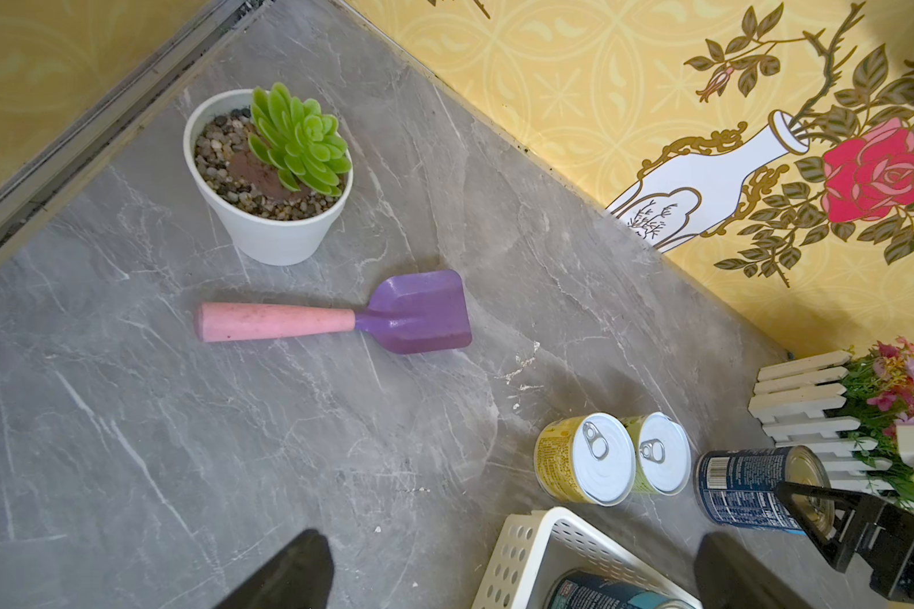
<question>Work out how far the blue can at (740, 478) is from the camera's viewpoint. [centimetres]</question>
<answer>45.3 cm</answer>
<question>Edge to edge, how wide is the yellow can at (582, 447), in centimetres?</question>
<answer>9.4 cm</answer>
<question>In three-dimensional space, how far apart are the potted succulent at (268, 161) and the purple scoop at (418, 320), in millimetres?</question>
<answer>157 mm</answer>
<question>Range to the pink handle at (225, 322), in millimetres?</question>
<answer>258 mm</answer>
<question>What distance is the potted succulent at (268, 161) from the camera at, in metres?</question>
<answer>0.227 m</answer>
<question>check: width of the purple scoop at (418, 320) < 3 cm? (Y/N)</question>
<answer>N</answer>
